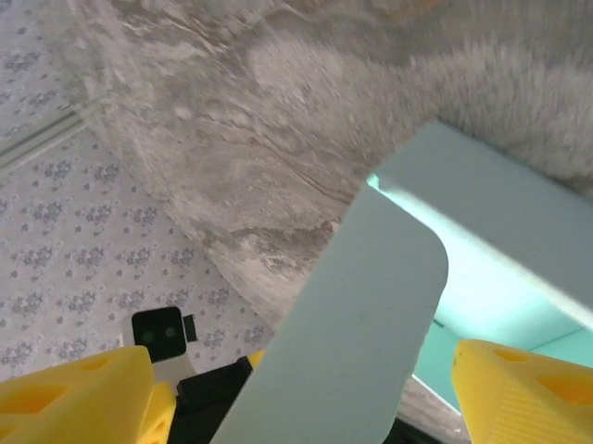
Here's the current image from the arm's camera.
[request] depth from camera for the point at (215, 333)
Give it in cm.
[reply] 76.0 cm
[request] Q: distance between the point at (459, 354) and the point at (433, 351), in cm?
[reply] 16.4 cm
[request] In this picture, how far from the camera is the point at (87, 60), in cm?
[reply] 41.5 cm
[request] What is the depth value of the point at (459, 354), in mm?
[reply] 90 mm
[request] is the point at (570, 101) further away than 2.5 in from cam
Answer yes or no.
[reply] Yes
